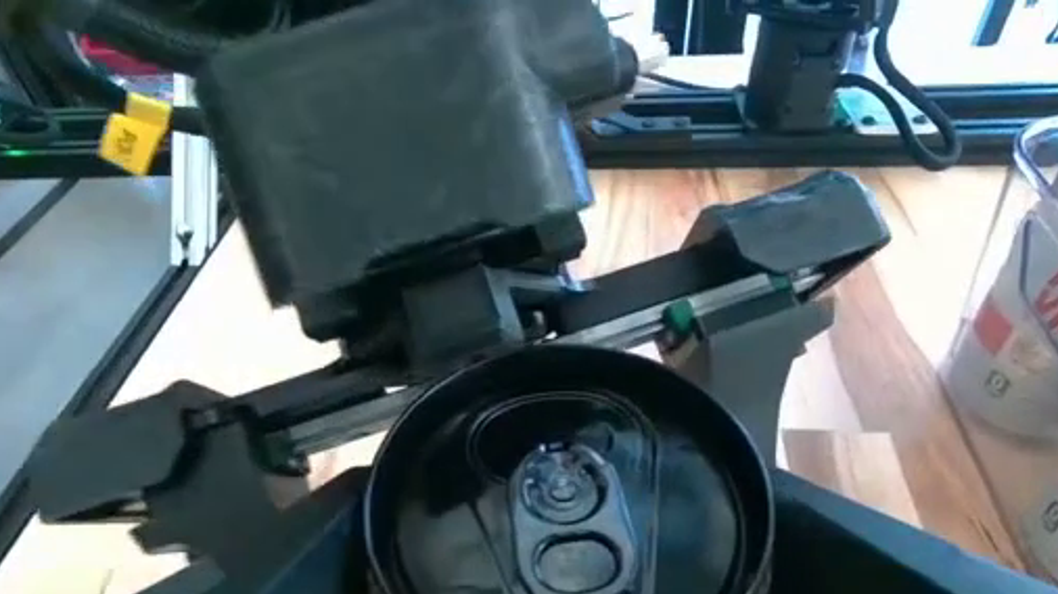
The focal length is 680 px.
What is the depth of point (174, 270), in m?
0.41
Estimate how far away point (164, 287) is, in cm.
40.3
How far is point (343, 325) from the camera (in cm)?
13.8
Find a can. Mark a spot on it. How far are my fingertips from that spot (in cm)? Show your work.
Where the fingertips would meet: pixel (572, 494), depth ≈ 10.9 cm
Can: pixel (567, 494), depth ≈ 9.1 cm
Ahead = object depth − fingertip depth = 9.1 − 10.9 = -1.8 cm
Right of the fingertips ≈ -0.2 cm
Down from the fingertips ≈ -0.3 cm
Straight-line distance = √(ahead² + right² + down²) = √((-1.8)² + (-0.2)² + (-0.3)²) = 1.8 cm
